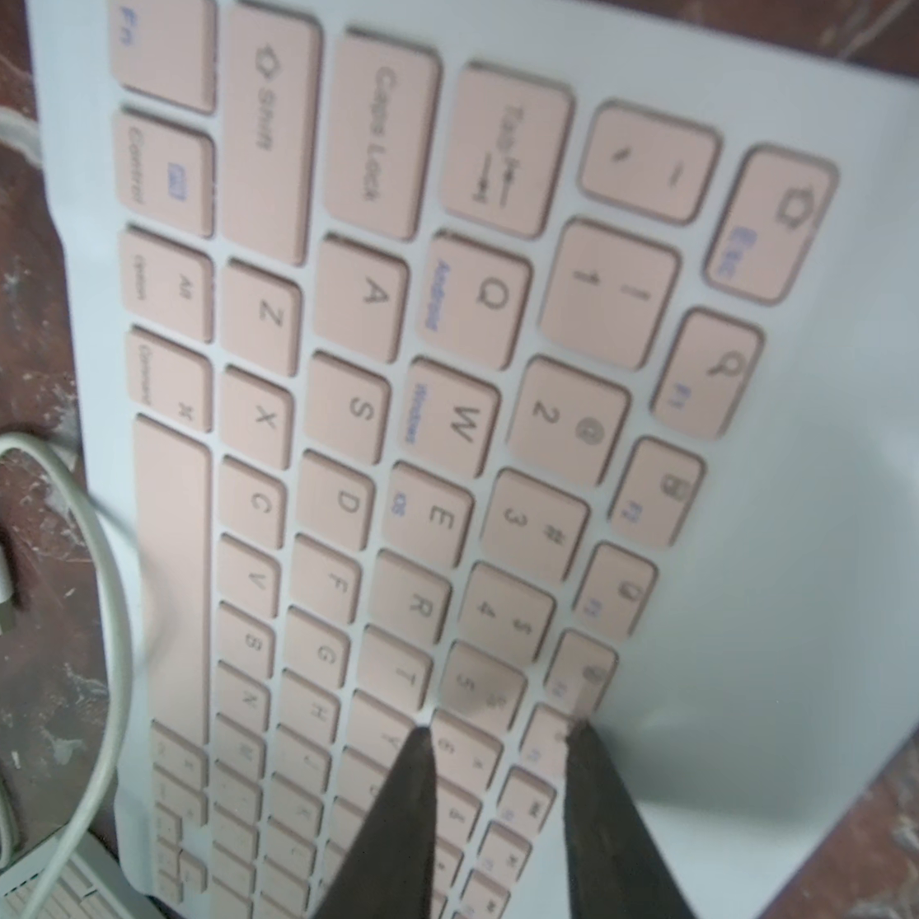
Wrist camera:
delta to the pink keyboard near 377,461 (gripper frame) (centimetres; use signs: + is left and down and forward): (2, -4, 2)
